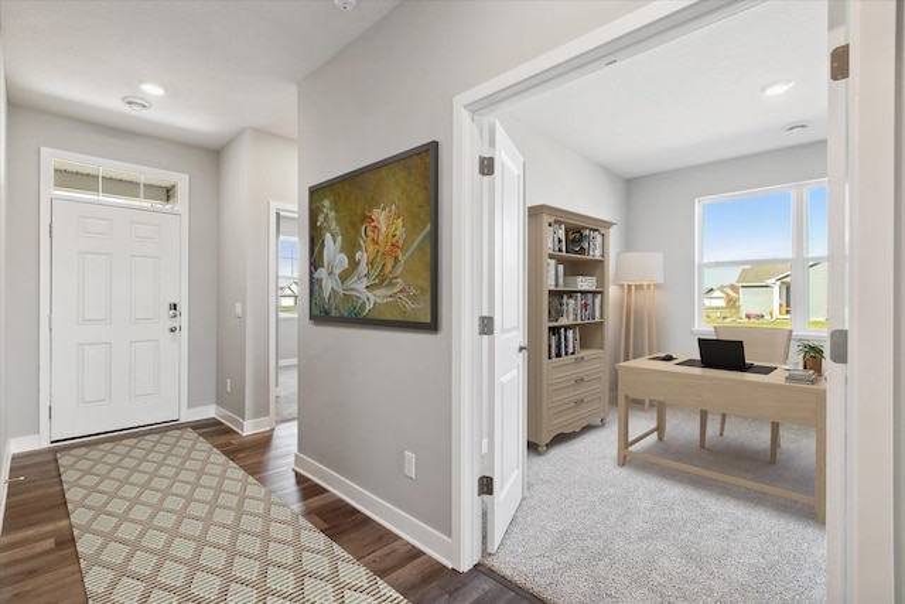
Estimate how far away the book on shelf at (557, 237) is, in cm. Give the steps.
Opposite edges: (556, 222), (556, 252)
Real size ≈ 24.2 cm
Apparent size = 252 - 222 = 30 px
Focal length ≈ 440 px
Depth = focal length * real size / apparent size = 440 * 24.2 / 30 = 354.9 cm
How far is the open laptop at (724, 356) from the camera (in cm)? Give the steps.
Opposite edges: (700, 361), (751, 364)
Real size ≈ 32.9 cm
Apparent size = sqrt((751 - 700)^2 + (364 - 361)^2) = 51 px
Depth = focal length * real size / apparent size = 440 * 32.9 / 51 = 283.8 cm
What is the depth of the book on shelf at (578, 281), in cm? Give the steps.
Opposite edges: (563, 282), (597, 282)
Real size ≈ 29.2 cm
Apparent size = 597 - 563 = 34 px
Depth = focal length * real size / apparent size = 440 * 29.2 / 34 = 377.9 cm
